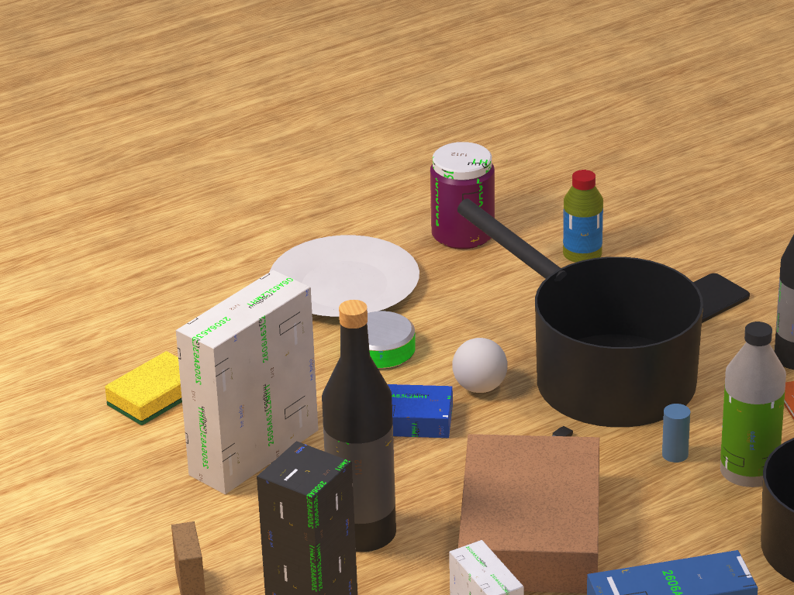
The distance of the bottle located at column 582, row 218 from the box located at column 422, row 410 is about 42 centimeters.
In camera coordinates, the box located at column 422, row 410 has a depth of 292 centimeters.
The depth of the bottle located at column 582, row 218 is 320 centimeters.
